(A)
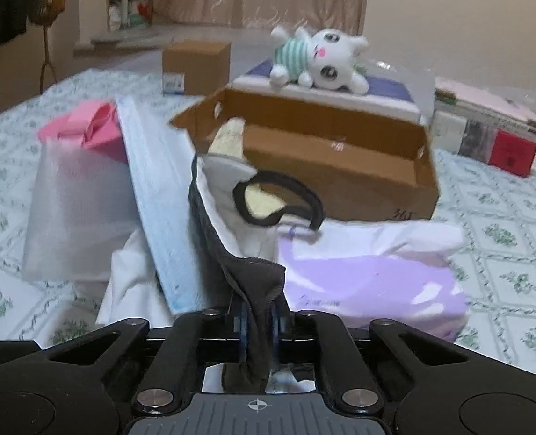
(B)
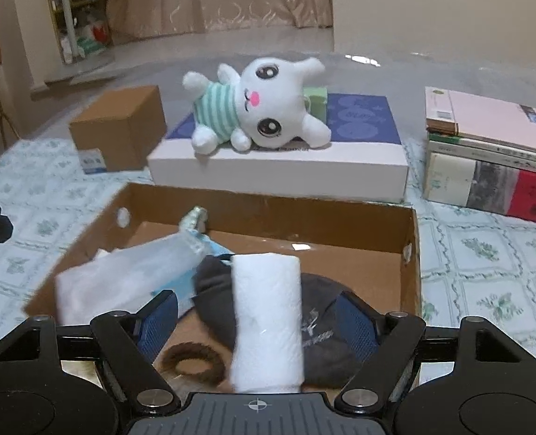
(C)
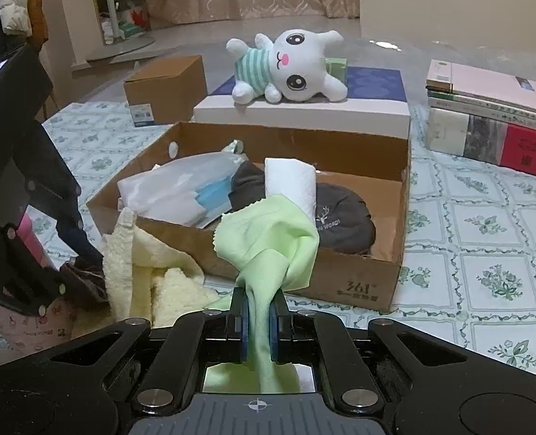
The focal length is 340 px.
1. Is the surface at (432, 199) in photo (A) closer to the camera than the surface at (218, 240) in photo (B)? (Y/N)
Y
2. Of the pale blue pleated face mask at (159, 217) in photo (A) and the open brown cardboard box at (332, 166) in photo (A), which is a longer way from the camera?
The open brown cardboard box
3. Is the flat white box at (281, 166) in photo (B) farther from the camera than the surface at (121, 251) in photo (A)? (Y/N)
Y
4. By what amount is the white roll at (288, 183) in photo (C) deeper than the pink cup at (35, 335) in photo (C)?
5 inches
